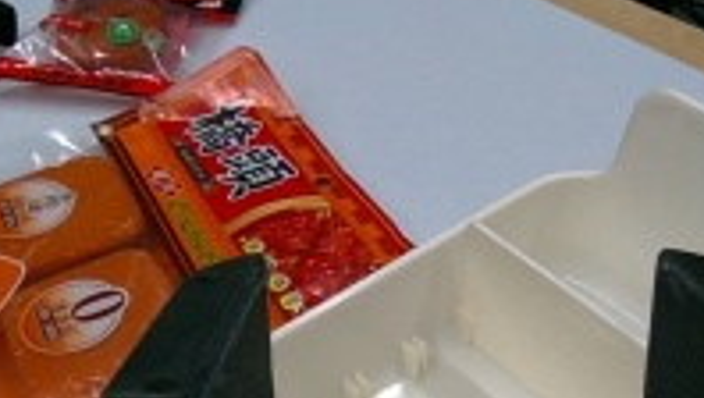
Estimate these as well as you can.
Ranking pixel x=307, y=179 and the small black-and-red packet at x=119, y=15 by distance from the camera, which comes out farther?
Probably the small black-and-red packet at x=119, y=15.
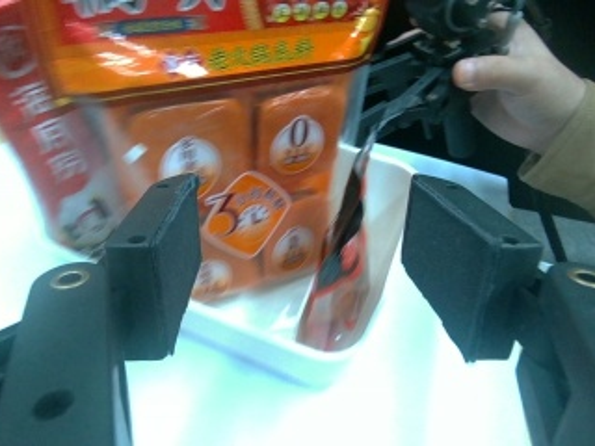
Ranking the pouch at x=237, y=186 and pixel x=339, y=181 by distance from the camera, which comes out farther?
Probably pixel x=339, y=181.
